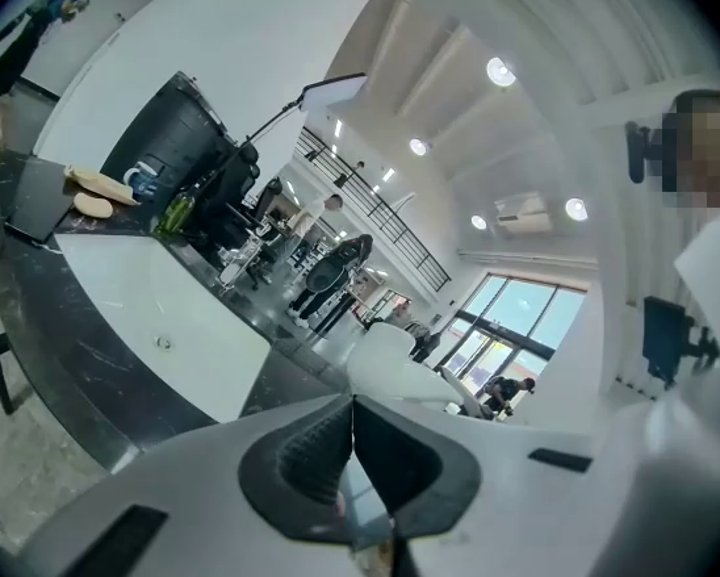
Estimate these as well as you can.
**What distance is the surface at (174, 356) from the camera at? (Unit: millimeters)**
about 219 millimeters

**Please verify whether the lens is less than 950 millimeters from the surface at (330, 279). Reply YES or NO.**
NO

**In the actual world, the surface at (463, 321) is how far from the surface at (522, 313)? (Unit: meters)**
about 1.779 meters

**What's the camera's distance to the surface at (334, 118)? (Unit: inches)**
about 190.4 inches

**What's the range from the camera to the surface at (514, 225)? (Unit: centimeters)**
about 494.5 centimeters

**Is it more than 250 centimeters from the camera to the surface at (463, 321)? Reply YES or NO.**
YES

